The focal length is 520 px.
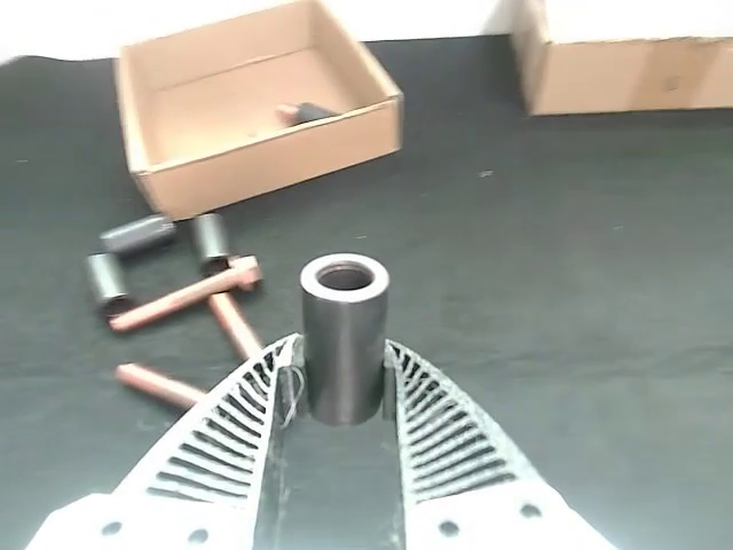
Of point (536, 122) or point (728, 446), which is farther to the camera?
point (536, 122)

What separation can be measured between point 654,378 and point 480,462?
18.2cm

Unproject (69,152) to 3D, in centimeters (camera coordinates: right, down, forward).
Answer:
(-21.9, -8.6, 39.4)

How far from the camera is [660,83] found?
0.33 meters

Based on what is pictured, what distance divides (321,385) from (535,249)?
0.20m

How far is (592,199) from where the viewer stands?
30.2cm

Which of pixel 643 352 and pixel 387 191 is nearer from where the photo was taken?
pixel 643 352

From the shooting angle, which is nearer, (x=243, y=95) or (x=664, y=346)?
(x=664, y=346)

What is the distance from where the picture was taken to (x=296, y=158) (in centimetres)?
32.7

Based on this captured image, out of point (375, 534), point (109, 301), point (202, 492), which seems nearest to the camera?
point (202, 492)

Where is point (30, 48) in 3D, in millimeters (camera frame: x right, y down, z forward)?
(-282, -186, 444)

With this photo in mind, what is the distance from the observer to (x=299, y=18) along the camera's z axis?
412mm

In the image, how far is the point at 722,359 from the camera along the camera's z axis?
233 millimetres

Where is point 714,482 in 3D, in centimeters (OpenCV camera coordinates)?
(13.8, 8.5, 20.3)

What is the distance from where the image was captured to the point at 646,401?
0.742 feet

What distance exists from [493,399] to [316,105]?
233mm

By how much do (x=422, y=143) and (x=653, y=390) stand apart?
0.21 m

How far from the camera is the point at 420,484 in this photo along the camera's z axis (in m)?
0.09

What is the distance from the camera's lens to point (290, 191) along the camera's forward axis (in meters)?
0.34

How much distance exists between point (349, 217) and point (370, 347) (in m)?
0.21

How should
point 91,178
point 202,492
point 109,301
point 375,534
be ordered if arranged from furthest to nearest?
point 91,178 → point 109,301 → point 375,534 → point 202,492

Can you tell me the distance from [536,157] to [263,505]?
29.8 centimetres

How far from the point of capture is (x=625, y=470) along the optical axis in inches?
8.28
